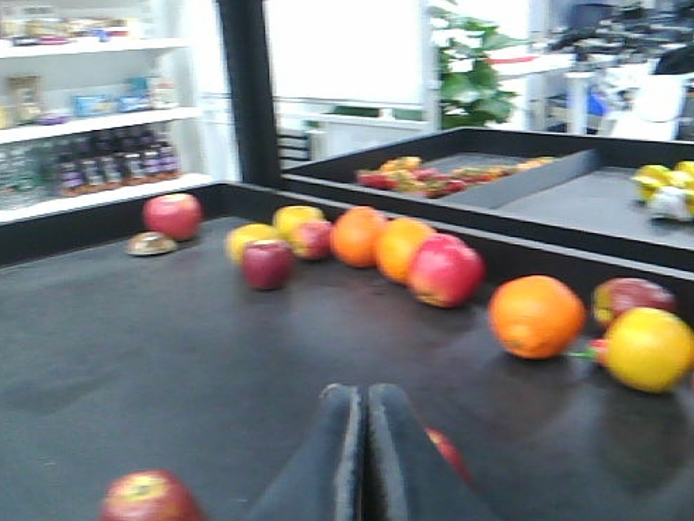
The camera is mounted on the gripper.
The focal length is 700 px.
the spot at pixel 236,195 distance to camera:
143 cm
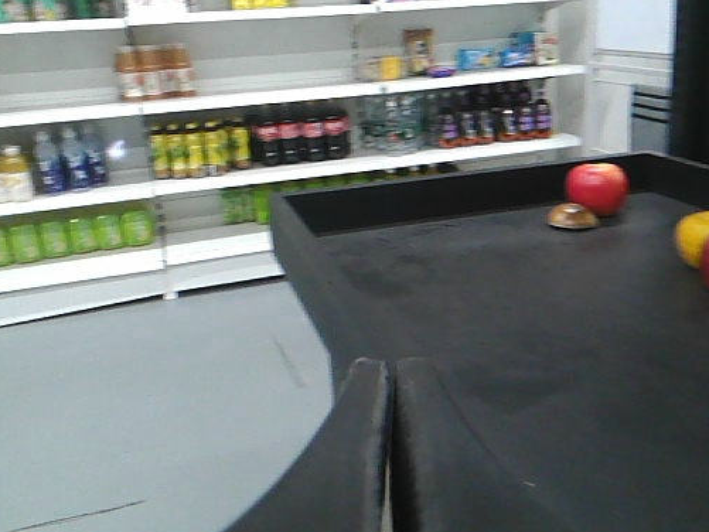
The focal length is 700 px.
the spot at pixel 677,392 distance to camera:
64 cm
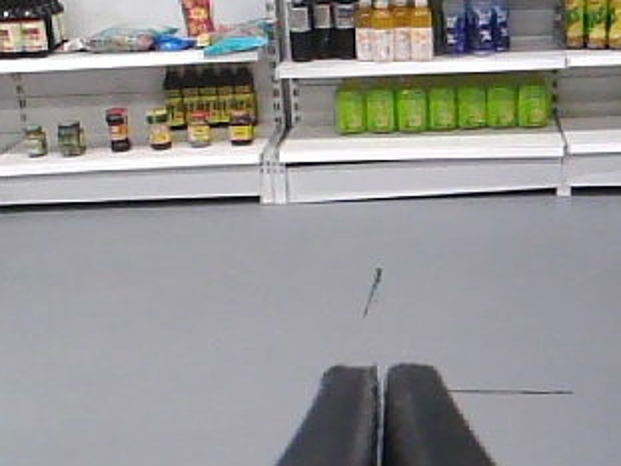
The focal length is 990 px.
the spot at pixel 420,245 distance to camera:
266 cm
